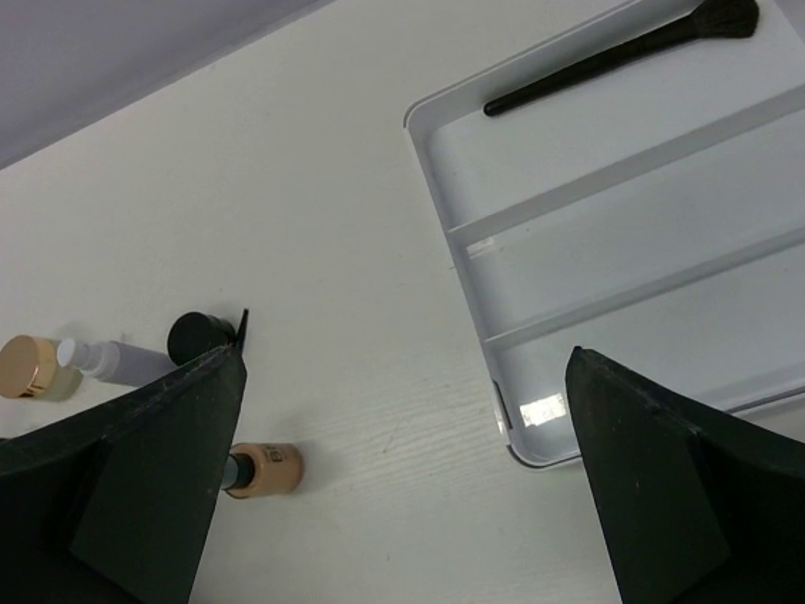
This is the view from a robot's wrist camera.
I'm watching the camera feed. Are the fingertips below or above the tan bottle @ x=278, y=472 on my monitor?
Above.
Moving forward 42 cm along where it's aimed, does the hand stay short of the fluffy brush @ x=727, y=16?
No.
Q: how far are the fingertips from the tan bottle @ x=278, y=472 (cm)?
26.9
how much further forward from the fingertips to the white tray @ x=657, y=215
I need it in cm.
19.0
